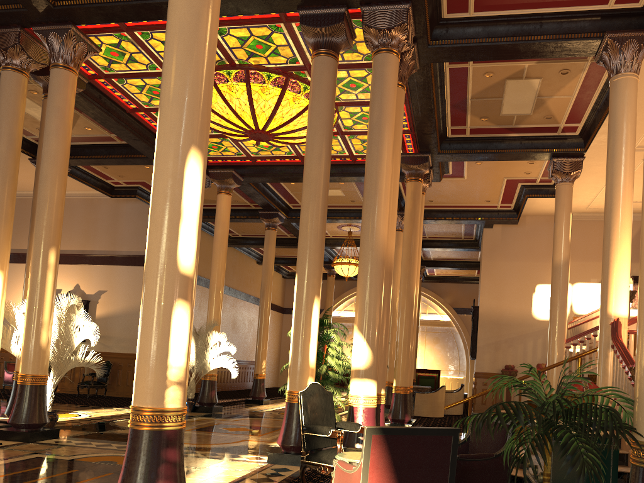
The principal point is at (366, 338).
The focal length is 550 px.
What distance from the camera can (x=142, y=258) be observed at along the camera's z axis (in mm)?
16706

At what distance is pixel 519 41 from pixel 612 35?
1198 mm

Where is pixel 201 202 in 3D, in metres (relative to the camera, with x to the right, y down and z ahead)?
(-1.16, -0.96, 3.82)

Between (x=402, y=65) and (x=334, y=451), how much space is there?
571 cm

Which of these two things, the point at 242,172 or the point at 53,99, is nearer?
the point at 53,99

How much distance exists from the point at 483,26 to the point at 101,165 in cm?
1093

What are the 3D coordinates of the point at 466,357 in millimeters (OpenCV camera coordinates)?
(5226, 952, 27969)

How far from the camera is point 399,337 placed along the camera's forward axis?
38.1 feet

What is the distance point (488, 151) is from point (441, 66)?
3.05 metres

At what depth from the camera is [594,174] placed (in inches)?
529

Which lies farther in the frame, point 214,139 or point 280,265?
point 280,265

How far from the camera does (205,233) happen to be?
67.3 feet

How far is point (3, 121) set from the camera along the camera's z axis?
26.2 feet

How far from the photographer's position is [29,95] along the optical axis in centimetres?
1067

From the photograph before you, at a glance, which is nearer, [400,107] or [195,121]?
[195,121]

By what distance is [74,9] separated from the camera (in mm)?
7424

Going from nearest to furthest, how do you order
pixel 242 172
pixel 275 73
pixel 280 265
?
pixel 275 73 → pixel 242 172 → pixel 280 265

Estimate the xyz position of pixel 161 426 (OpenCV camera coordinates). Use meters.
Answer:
(-1.33, 0.57, 3.59)

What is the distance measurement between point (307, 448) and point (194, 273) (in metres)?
2.19

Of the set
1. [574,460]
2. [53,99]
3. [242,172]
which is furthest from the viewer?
[242,172]

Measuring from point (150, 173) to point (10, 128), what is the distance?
6946mm

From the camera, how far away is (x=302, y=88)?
946 centimetres

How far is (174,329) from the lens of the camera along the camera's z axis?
12.0 ft
